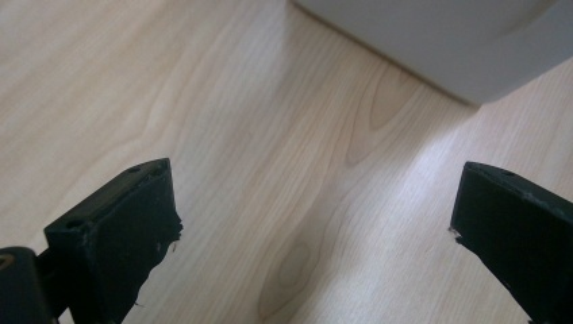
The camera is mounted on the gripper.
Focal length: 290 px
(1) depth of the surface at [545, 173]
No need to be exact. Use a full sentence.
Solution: Seen from the camera, the surface at [545, 173] lies at a depth of 18 cm.
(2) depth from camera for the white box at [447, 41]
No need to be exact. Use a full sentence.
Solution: From where the picture was taken, the white box at [447, 41] is about 16 cm away.
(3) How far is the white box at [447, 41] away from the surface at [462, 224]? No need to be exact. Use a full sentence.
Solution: In the real scene, the white box at [447, 41] and the surface at [462, 224] are separated by 11 cm, point to point.
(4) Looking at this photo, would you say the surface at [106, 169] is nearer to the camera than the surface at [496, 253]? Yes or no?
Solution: no
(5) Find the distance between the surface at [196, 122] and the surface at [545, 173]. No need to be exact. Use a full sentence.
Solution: distance from the surface at [196, 122] to the surface at [545, 173] is roughly 22 cm
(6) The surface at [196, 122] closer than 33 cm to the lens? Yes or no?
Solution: yes
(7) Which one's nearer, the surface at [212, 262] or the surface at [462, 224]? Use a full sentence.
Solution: Of the surface at [212, 262] and the surface at [462, 224], the shallower in depth is the surface at [462, 224].
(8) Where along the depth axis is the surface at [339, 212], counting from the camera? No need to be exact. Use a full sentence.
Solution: The z-distance from the camera to the surface at [339, 212] is 17 cm.
